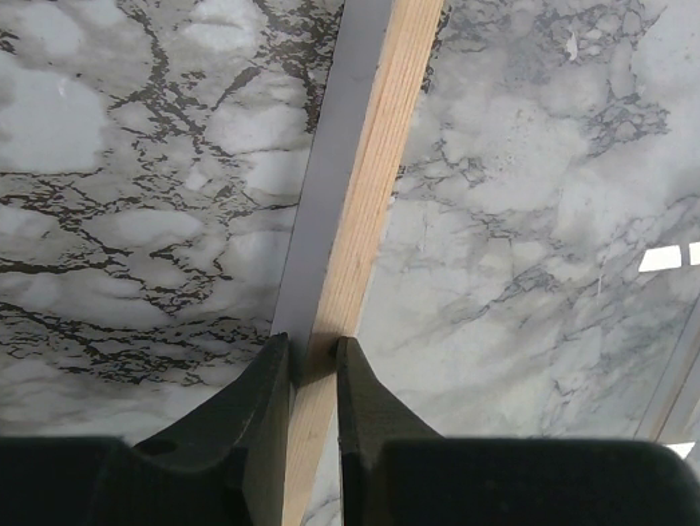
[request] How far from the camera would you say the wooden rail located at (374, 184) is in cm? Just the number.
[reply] 14
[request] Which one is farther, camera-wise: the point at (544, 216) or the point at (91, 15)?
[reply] point at (544, 216)
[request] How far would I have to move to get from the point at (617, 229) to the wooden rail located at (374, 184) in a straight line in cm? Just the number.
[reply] 17
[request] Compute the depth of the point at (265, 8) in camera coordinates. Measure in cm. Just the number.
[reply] 13
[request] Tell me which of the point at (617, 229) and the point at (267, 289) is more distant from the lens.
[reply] point at (617, 229)
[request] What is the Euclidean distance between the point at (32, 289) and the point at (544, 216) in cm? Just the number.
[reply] 18
